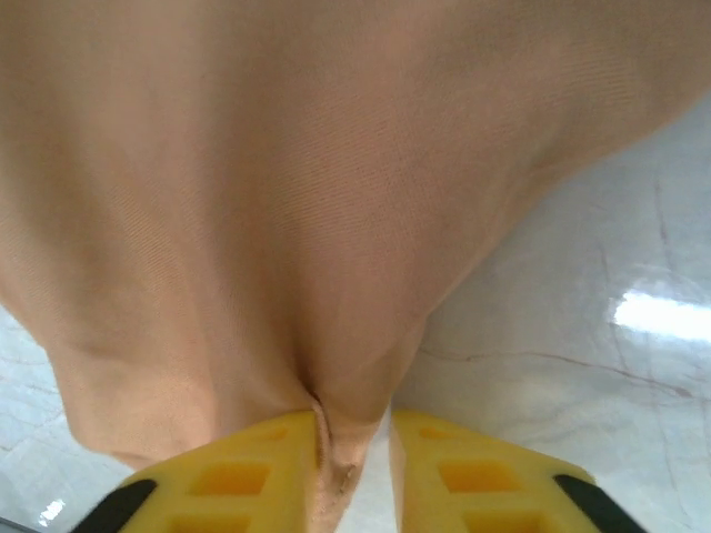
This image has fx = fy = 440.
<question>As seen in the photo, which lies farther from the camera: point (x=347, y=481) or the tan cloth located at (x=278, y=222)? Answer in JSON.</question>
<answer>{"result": "point (x=347, y=481)"}</answer>
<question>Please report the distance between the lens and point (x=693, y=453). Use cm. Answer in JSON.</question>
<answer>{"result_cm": 7.8}</answer>
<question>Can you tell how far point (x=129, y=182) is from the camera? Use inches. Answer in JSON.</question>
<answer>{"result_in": 3.1}</answer>
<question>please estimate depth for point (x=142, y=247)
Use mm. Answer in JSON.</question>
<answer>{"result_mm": 86}</answer>
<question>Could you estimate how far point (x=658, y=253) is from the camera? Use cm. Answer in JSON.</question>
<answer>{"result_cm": 6.3}</answer>
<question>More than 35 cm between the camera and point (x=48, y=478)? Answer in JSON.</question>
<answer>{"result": false}</answer>
